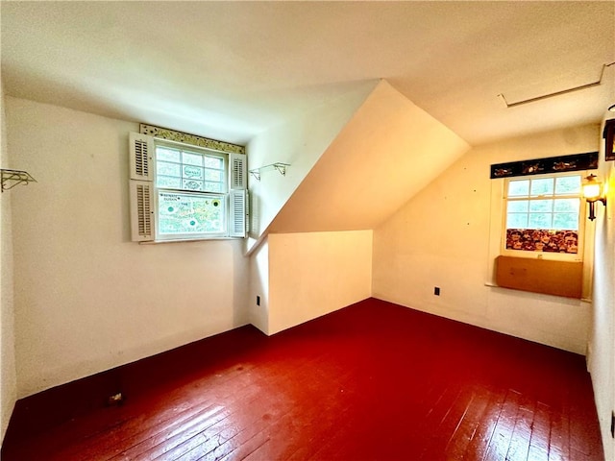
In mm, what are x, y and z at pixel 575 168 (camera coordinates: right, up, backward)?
(2942, 681, -2631)

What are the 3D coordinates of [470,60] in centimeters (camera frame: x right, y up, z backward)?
(105, 110, -154)

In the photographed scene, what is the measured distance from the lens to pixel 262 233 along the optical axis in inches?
116

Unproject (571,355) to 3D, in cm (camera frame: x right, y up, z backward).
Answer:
(285, -135, -258)

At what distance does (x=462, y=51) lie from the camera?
1456 millimetres

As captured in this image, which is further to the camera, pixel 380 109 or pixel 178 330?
pixel 178 330

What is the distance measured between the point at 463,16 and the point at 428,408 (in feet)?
8.37

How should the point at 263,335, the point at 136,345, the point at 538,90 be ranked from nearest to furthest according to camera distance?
the point at 538,90 → the point at 136,345 → the point at 263,335

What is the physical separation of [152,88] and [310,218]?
198 centimetres

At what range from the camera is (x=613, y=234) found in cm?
155

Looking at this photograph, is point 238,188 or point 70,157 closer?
point 70,157

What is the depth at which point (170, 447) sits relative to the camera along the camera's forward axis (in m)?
1.54

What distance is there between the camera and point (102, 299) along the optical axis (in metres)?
2.30

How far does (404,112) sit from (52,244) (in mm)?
3300

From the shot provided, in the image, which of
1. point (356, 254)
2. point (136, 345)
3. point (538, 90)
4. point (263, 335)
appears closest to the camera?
point (538, 90)

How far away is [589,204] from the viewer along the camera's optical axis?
234 centimetres

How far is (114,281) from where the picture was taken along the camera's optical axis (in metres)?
2.37

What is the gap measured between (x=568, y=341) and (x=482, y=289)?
35.4 inches

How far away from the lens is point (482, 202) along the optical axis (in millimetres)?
3242

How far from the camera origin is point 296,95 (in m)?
2.00

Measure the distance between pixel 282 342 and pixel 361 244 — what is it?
224cm

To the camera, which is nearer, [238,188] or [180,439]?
[180,439]

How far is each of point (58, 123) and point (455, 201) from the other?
456 centimetres
